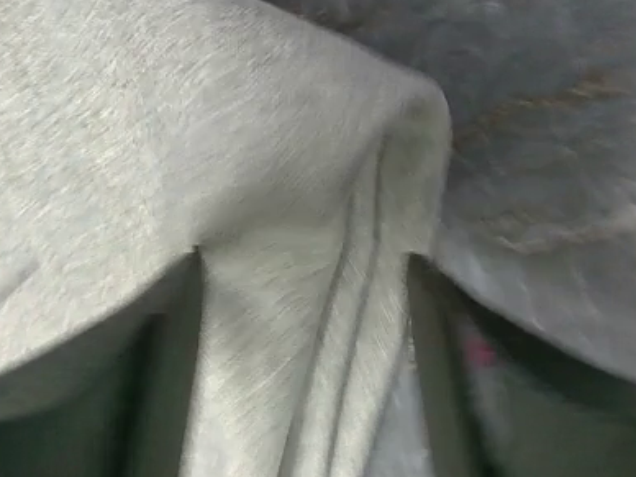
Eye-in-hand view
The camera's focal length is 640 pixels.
In the approach direction, what's the distance between the fingertips and the cloth at (41, 110) in metres?

0.062m.

The cloth at (41, 110): left or right of the hand?

Left.

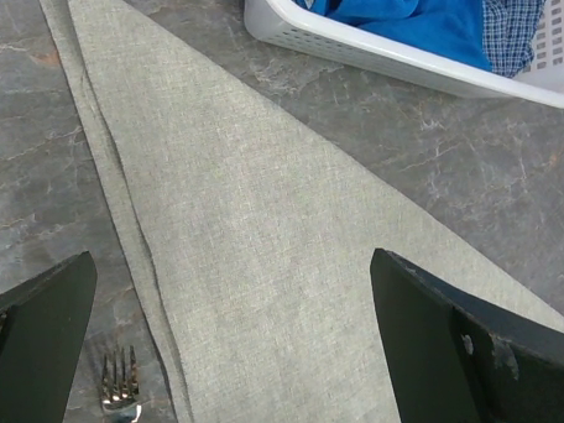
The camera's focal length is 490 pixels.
In the approach direction, what's the distance between the fingertips and the fork at (121, 405) in metres?

0.027m.

The fork at (121, 405): left or right of the hand?

Left.

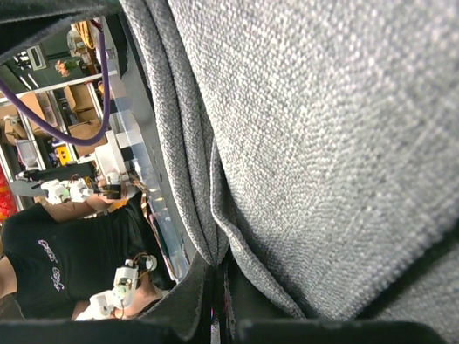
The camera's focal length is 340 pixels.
The cloth at (331, 139): left or right of the hand?

Right.

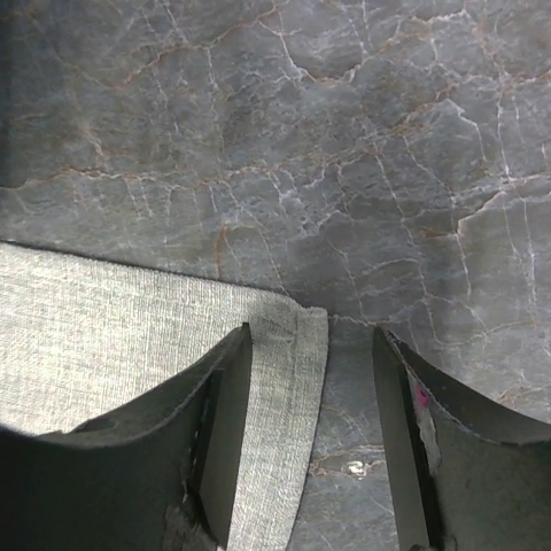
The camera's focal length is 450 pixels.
The cloth at (62, 338): left or right of the hand?

Left.

